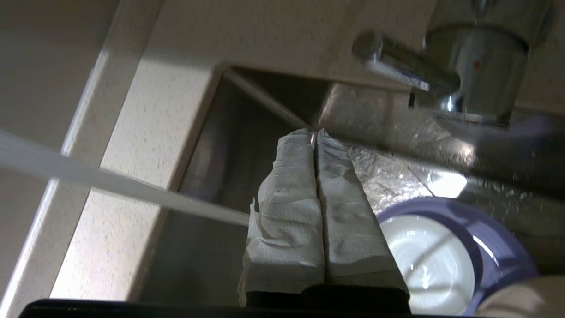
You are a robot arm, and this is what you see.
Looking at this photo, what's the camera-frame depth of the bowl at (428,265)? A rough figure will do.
0.33 m
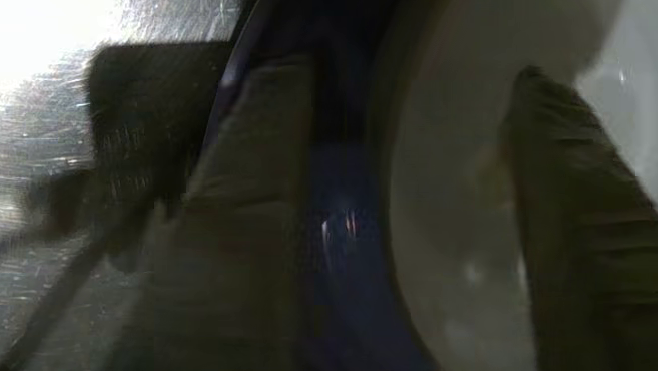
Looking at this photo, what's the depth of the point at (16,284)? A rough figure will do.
0.13 m
